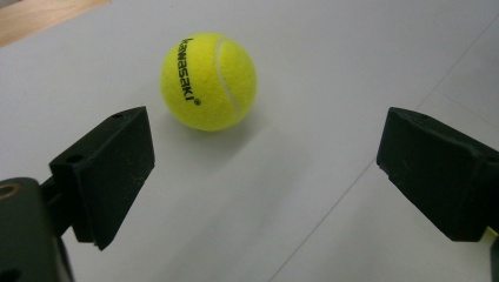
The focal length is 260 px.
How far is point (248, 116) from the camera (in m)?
0.204
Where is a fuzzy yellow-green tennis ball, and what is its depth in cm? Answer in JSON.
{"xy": [208, 74], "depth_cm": 14.6}
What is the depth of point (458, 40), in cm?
26.6
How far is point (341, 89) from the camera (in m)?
0.223
